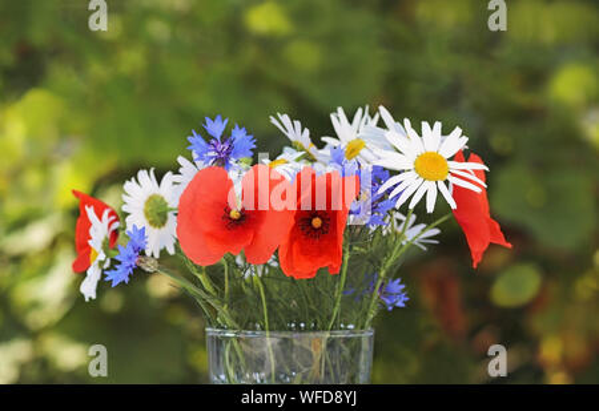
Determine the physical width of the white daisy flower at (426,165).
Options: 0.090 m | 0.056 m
0.056 m
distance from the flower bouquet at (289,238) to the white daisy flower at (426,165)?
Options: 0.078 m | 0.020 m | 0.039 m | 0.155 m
0.078 m
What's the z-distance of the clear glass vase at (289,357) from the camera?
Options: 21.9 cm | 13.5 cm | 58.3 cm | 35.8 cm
58.3 cm
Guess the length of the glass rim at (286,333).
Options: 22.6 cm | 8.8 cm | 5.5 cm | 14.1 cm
8.8 cm
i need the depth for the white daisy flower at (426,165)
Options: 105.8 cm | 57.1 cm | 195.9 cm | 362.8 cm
57.1 cm
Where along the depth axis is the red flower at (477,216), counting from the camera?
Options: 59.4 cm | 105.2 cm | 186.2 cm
59.4 cm
